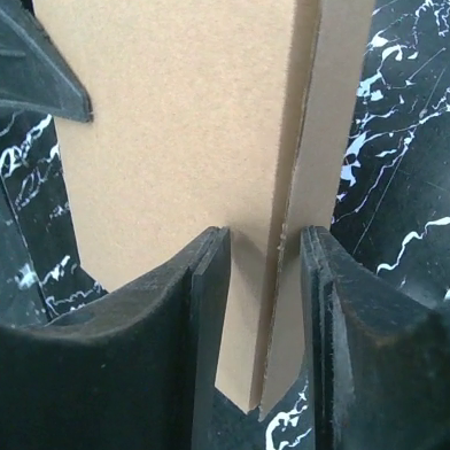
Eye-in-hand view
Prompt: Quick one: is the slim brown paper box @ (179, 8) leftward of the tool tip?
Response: yes

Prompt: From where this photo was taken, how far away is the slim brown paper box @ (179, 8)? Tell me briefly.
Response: Maybe 5.1 inches.

